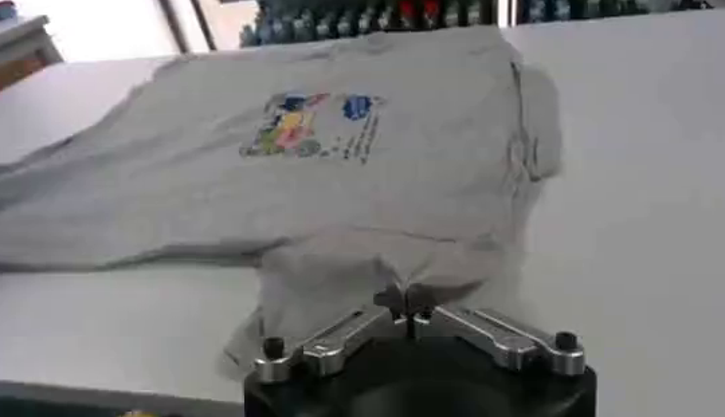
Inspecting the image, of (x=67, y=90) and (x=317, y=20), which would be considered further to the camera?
(x=317, y=20)

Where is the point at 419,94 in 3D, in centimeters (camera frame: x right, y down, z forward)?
(6.9, -13.7, 53.1)

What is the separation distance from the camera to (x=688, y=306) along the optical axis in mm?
265

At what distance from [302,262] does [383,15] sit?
52.16 inches

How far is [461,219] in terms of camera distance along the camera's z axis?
359 millimetres

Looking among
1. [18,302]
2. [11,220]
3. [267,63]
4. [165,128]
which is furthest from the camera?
[267,63]

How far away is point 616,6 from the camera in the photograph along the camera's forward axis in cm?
123.1

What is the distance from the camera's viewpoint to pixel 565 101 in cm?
47.5

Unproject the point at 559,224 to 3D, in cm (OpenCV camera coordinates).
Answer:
(15.4, 1.3, 33.8)

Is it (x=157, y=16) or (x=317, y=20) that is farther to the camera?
(x=157, y=16)

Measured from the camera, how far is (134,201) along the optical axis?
0.46 meters

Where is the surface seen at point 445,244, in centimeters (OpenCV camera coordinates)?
(6.3, 2.7, 33.4)

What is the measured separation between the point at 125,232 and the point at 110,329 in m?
0.11

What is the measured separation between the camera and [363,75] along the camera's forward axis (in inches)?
23.88

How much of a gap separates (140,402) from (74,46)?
2925 millimetres

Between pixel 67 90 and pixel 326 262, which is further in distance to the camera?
pixel 67 90

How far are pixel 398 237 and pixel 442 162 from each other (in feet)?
0.37

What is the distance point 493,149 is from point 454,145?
0.04 meters

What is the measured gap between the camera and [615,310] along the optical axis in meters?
0.27

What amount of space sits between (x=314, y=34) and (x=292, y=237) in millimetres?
1323

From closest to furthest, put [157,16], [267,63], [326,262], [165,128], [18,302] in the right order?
[326,262] → [18,302] → [165,128] → [267,63] → [157,16]

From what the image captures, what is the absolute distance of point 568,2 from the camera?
131.8cm

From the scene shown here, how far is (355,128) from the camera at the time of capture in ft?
1.63
